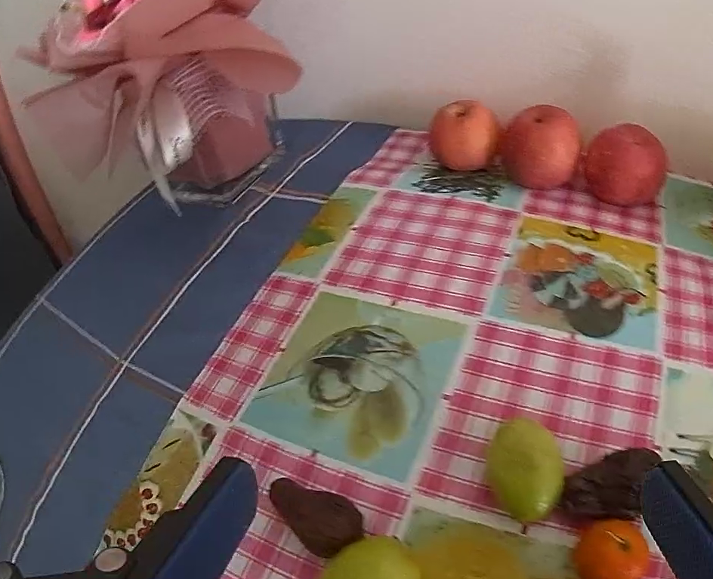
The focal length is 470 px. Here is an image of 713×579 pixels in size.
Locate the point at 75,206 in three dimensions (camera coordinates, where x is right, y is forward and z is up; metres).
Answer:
(-0.831, 1.165, 0.251)

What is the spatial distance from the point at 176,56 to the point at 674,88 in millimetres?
446

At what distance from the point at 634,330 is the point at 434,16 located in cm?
36.8

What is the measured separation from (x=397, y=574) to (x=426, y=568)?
0.112 feet

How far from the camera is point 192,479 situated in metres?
0.258

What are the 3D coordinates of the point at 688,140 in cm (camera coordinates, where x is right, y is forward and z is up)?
(32.1, 35.9, 15.9)

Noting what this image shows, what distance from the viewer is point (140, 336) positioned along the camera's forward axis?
0.357 meters

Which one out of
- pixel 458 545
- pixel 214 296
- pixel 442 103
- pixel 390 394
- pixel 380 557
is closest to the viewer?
pixel 380 557

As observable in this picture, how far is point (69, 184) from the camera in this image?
1111 mm

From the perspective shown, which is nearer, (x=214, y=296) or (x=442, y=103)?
(x=214, y=296)

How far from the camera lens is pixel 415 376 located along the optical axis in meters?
0.279

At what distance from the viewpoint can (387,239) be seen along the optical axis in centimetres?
37.0

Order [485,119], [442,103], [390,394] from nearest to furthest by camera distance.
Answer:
[390,394] < [485,119] < [442,103]

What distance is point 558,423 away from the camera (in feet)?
0.774

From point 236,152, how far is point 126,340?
0.722 feet

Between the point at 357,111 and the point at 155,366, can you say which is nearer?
the point at 155,366

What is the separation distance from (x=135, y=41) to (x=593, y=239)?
1.264 ft

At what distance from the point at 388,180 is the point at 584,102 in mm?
216

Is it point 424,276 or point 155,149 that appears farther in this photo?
point 155,149

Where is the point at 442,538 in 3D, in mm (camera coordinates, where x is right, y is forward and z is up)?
(39, 206, -125)

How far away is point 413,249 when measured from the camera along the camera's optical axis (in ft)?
1.168

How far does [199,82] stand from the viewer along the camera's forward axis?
355mm

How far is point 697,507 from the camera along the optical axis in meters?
0.066
